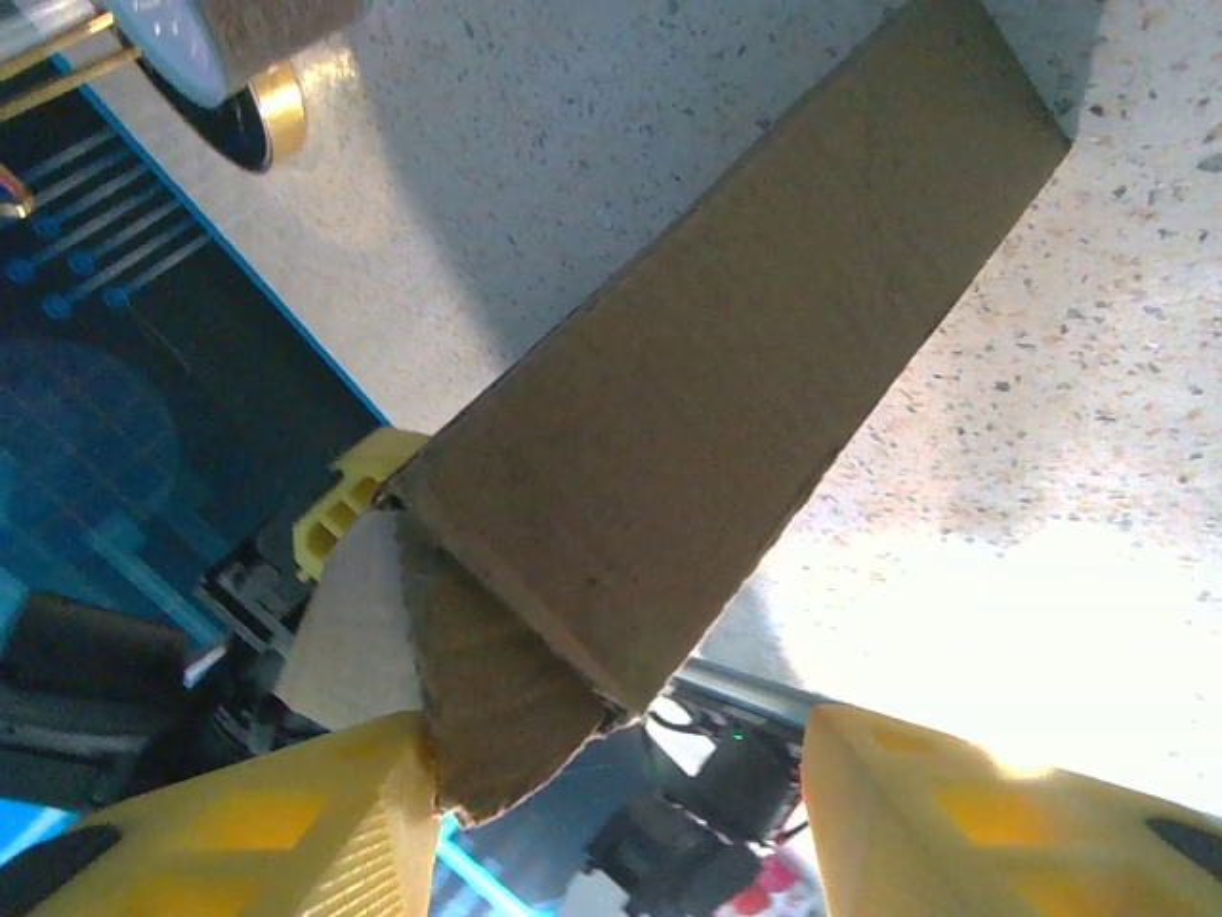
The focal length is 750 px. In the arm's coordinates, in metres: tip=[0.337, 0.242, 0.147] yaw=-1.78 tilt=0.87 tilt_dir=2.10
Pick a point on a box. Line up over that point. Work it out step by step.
Box: at (592, 511)
Where the gripper would land: (1076, 198)
Gap right in the image ≈ -0.017 m
Gap up in the image ≈ 0.019 m, after correcting for the viewing angle (in raw pixels, the point is below the landing spot)
Image right, in the arm's axes = (cos(yaw), sin(yaw)) = (cos(-1.78), sin(-1.78)) = (-0.208, -0.978)
Image up, in the arm's axes = (-sin(yaw), cos(yaw)) = (0.978, -0.208)
Move = gap right · image right + gap up · image up = -0.017 · (-0.208, -0.978) + 0.019 · (0.978, -0.208) = (0.022, 0.013) m
New position = tip + move = (0.337, 0.242) + (0.022, 0.013) = (0.359, 0.255) m
Distance to move = √(0.022² + 0.013²) = 0.026 m
Lined up already (within 0.02 m)? 0.026 ≥ 0.02, so no
